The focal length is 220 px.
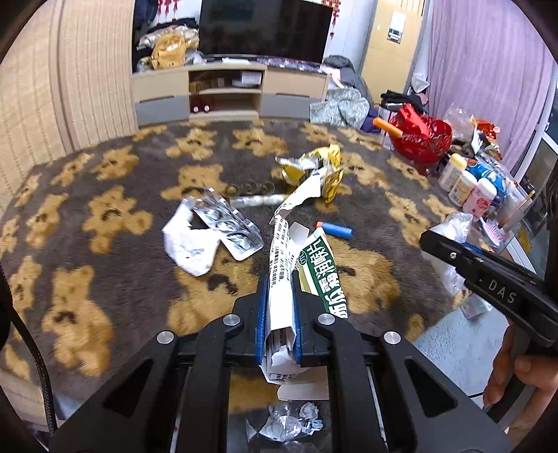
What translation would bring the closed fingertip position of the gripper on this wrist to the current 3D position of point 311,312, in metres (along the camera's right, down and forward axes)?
(0.013, 0.001, -0.048)

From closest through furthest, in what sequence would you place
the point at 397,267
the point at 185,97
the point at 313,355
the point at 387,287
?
the point at 313,355 < the point at 387,287 < the point at 397,267 < the point at 185,97

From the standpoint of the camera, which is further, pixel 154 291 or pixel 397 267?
pixel 397 267

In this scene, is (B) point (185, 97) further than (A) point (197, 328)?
Yes

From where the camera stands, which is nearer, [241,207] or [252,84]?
[241,207]

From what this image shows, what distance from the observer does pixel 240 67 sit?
116.2 centimetres

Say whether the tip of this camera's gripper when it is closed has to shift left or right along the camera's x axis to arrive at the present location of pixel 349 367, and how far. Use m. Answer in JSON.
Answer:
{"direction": "right", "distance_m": 0.021}

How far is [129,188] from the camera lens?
0.272 meters

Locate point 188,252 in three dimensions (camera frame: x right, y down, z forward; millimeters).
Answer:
(-91, 28, 201)

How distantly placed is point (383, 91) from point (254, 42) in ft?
3.882

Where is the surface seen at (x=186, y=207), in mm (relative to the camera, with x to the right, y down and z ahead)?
(-105, -20, 227)

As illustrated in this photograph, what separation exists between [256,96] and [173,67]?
2.129 ft

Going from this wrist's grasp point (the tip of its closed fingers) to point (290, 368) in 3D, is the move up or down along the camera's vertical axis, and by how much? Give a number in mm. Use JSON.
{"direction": "down", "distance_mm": 29}

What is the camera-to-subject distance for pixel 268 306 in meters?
0.089

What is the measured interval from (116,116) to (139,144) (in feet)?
1.915

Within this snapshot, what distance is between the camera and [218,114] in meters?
1.361

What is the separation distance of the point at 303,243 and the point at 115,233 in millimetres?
232

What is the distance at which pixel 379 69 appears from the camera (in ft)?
4.535

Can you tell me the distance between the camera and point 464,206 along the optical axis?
1.298 ft

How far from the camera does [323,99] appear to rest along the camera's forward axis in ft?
4.695

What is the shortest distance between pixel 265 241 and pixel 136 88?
1.510 meters

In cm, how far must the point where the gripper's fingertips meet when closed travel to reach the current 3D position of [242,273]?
9.1

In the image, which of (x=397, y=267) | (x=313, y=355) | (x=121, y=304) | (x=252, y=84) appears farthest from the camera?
(x=252, y=84)

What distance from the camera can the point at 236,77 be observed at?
1274mm

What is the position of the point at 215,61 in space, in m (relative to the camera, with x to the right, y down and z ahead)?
(-0.464, -1.174, 1.171)

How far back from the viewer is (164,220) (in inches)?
9.52

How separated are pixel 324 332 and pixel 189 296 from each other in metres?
0.157
